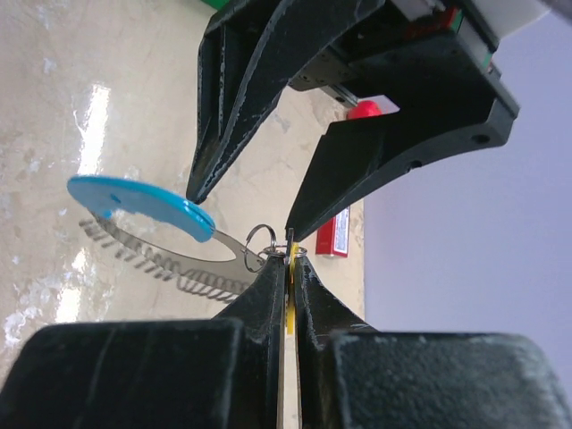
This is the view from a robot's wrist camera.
Q: Find the depth of the surface at x=63, y=206. (in millimeters) Answer in JSON.
A: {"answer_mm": 423}
Q: Along the viewing direction, how far away is the surface at x=390, y=128, in millimeters? Answer in JSON.
A: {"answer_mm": 171}
Q: How far away does the surface at x=363, y=185 sit from the point where this was shot, in millimeters? Answer in JSON.
A: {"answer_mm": 175}
